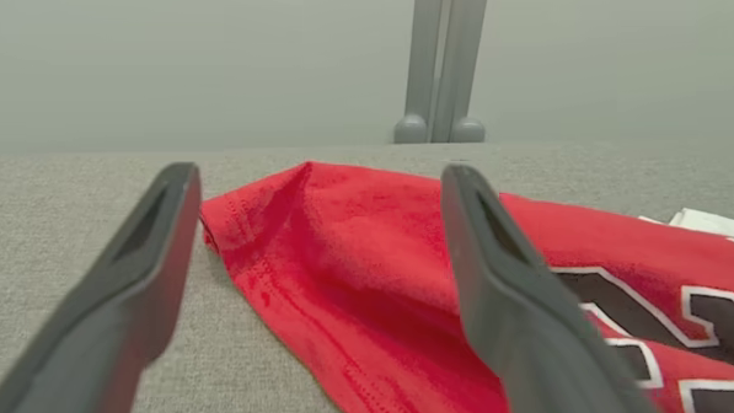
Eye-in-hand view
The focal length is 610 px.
* **viewer distance to the point at (392, 9) (centimetres):** 66.0
* **viewer distance to the point at (712, 255) (centimetres):** 23.0
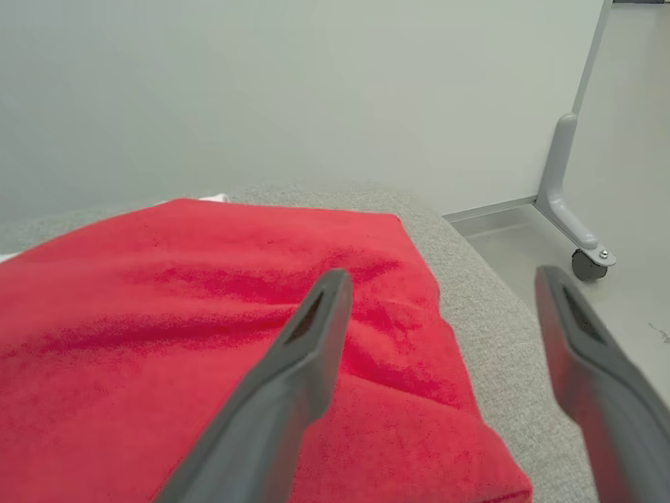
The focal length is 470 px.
* **viewer distance to the point at (226, 440) (centimetres):** 7.1
* **viewer distance to the point at (427, 42) (centimetres):** 60.1
